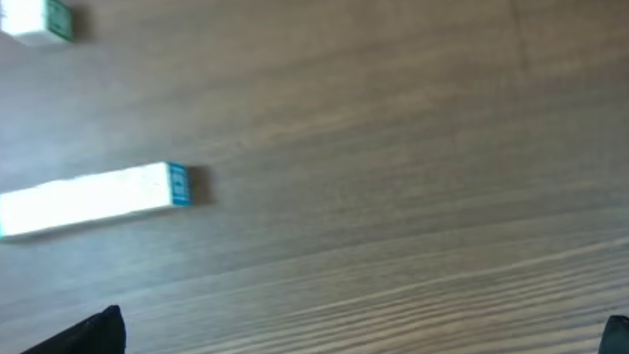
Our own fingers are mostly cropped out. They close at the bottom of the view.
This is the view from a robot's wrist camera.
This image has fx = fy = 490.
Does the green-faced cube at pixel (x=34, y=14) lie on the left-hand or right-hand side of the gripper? Left.
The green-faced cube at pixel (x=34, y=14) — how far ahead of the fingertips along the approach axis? 28.8 centimeters.
